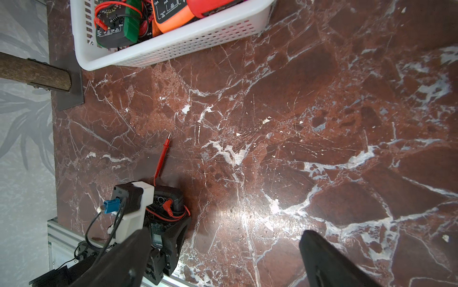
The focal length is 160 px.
**Right or left: which way to slide the gripper toward the yellow multimeter?**
left

**Which way, up or down in the wrist camera picture, should the jaws move so they point straight at the white perforated plastic basket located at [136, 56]?**
up

**left or right of the gripper, the white perforated plastic basket?**
left

**How far forward, along the gripper's axis, is the white perforated plastic basket from the tips of the jaws? In mm, please.**
193mm

**Based on the wrist camera, what up or down move of the end effector aligns it with the yellow multimeter? In mm, please.**
140mm up

